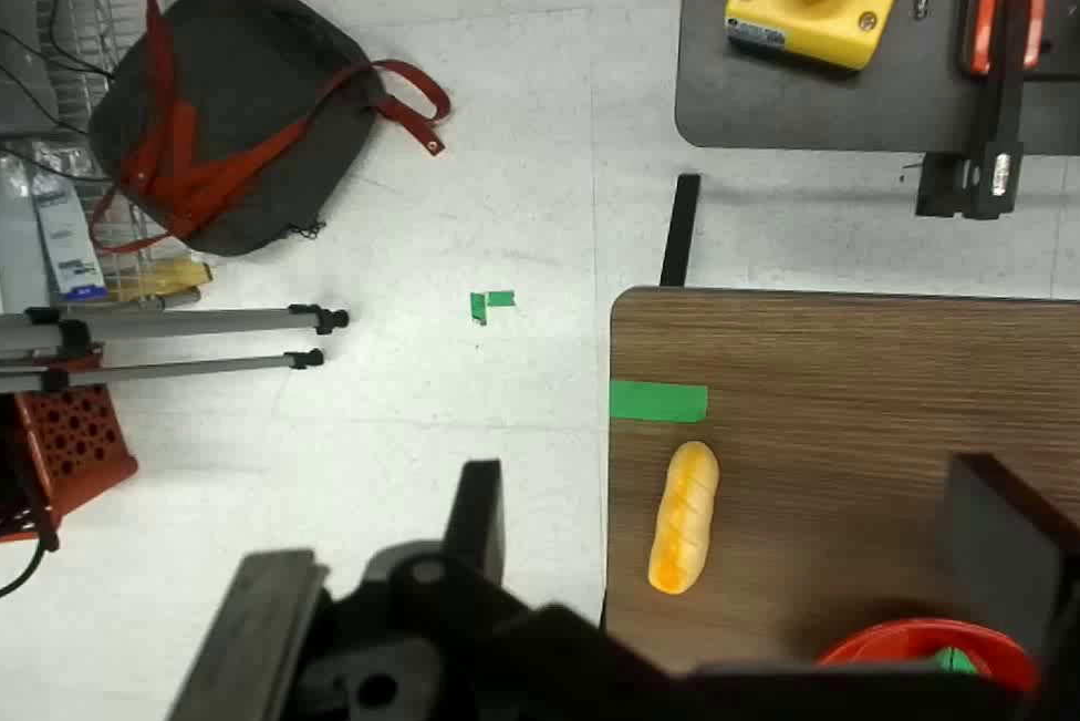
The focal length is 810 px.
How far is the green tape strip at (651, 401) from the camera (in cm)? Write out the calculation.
Real size ~ 6.1 cm
Edge pixels: (610, 399), (707, 405)
Size in the image = sqrt((707 - 610)**2 + (405 - 399)**2) = 97 px
Distance = focal length * real size / size in the image = 810 * 6.1 / 97 = 50.9 cm
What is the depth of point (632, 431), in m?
0.516
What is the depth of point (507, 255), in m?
1.239
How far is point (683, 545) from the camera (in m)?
0.489
